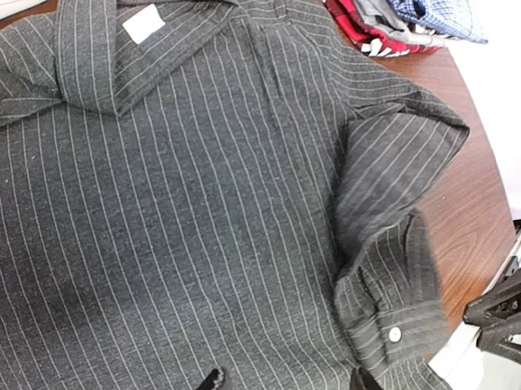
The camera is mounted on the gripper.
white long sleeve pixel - can't see any white long sleeve
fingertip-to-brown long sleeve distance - brown long sleeve not found
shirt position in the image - <171, 226>
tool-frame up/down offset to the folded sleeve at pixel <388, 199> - up 1cm
